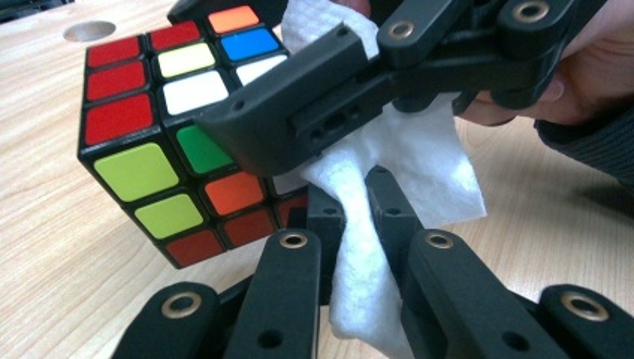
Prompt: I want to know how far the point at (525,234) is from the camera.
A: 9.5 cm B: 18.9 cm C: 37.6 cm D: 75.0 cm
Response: B

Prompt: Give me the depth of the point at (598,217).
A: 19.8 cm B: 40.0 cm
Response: A

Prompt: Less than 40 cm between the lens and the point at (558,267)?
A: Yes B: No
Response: A

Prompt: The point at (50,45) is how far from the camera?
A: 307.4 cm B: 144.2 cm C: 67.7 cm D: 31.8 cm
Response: D

